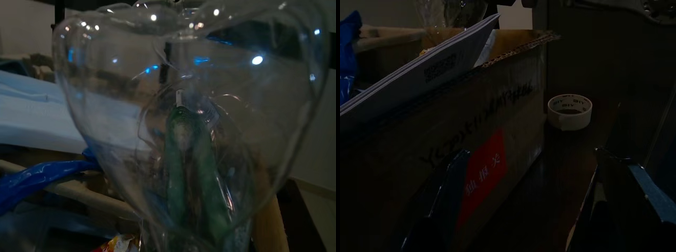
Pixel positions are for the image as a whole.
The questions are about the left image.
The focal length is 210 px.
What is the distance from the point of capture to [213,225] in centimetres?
8.6

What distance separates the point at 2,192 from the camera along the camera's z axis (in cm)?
12.7
